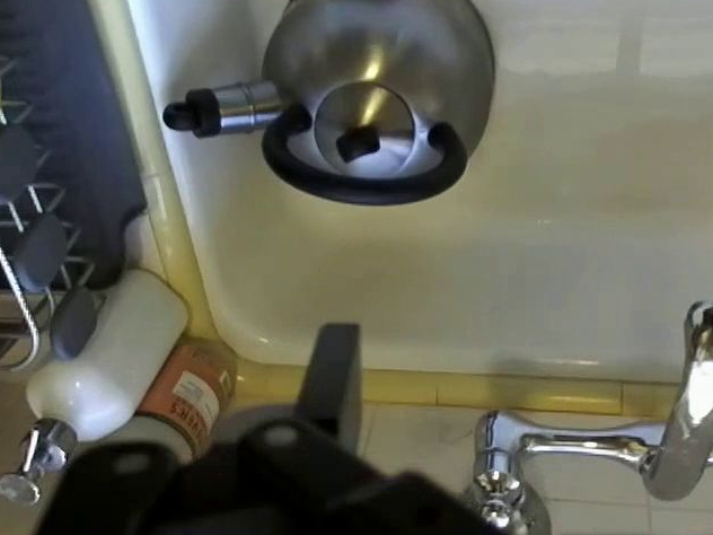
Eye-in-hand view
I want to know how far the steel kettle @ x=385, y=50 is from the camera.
Roughly 61.3cm from the viewpoint.
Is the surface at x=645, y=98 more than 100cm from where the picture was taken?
Nope
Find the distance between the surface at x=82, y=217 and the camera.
The camera is 60.4cm from the surface at x=82, y=217.
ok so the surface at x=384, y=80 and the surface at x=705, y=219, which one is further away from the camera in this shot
The surface at x=705, y=219.
